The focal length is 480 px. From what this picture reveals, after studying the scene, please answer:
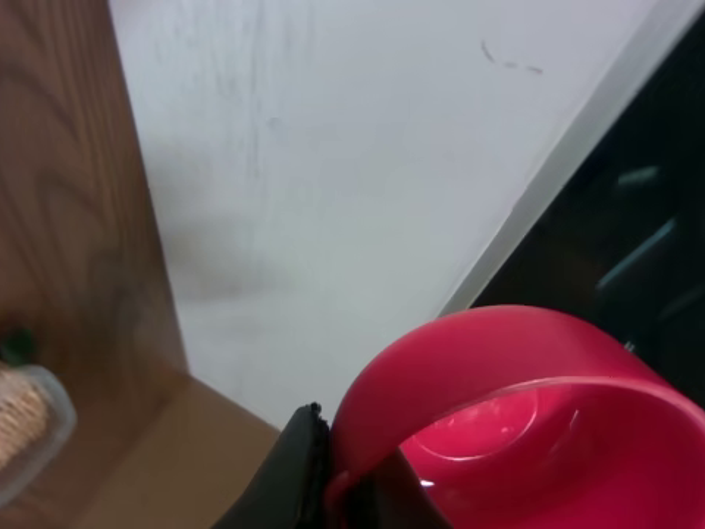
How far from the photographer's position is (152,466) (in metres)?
0.900

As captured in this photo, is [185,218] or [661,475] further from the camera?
[185,218]

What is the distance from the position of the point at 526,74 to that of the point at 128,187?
0.422 m

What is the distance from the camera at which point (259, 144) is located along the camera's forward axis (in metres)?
0.409

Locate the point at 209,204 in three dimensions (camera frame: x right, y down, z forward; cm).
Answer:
(-15.7, -6.5, 51.8)

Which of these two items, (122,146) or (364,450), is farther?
(122,146)

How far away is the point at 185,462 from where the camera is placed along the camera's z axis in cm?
92.0

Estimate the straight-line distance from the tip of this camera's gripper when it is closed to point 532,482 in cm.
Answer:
5.6

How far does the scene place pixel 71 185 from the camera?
1.432 ft

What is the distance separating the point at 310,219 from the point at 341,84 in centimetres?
15.2

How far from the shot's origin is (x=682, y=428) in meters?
0.080

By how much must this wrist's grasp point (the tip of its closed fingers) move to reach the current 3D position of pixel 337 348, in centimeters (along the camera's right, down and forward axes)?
(-1.7, 7.5, 52.3)

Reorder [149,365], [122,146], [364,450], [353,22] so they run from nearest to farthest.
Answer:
[364,450]
[353,22]
[122,146]
[149,365]

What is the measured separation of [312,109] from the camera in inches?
14.01

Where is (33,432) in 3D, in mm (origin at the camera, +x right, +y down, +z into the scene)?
(-339, 178, 492)

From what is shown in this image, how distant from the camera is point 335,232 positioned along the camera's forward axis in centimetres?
44.9

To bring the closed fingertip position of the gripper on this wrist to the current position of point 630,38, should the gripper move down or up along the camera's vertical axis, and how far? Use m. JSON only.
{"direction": "up", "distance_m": 0.145}

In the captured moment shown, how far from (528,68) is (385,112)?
0.318 ft

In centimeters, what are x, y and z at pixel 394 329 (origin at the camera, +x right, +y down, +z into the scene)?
(4.5, 7.1, 52.2)

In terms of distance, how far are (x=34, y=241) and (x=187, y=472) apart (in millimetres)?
639

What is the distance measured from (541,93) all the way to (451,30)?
2.45 inches

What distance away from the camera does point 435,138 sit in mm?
326

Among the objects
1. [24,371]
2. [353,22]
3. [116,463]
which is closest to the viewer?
[353,22]

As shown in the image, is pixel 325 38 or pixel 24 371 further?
pixel 24 371

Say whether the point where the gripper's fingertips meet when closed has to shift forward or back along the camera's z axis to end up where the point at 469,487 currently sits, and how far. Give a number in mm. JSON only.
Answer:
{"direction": "forward", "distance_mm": 25}

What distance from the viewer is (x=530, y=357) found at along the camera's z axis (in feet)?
0.233

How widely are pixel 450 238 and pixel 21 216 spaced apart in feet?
1.199
